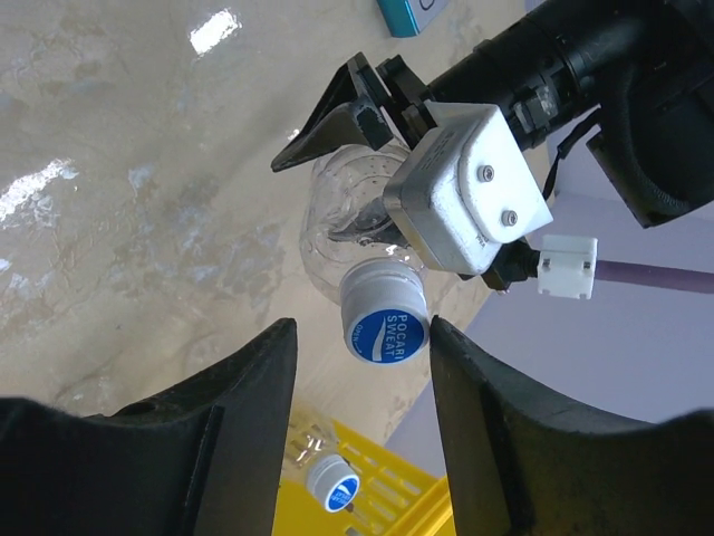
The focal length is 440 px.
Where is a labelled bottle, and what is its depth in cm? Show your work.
Location: (314, 463)
Opposite edges: (299, 483), (335, 434)
Span in pixels = √((335 - 299)² + (483 - 434)²) = 61 px
True span ≈ 4.5 cm
Depth = focal length · true span / span in pixels = 440 · 4.5 / 61 = 32.5 cm
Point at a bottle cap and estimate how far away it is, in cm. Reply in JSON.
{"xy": [385, 312], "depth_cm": 14.3}
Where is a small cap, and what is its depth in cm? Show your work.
Location: (333, 482)
Opposite edges: (316, 463), (350, 501)
Span in pixels = √((350 - 316)² + (501 - 463)²) = 51 px
True span ≈ 3.5 cm
Depth = focal length · true span / span in pixels = 440 · 3.5 / 51 = 30.2 cm
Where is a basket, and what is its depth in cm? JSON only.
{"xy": [399, 501], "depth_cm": 37.0}
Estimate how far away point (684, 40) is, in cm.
17.5
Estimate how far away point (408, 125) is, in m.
0.20
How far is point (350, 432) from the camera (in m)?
0.46
